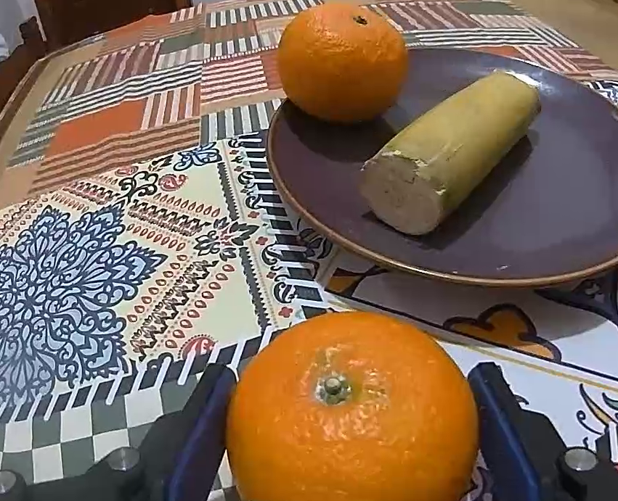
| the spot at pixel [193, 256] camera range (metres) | 0.193 |
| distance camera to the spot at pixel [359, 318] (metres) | 0.108 |
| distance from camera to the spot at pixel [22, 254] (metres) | 0.211 |
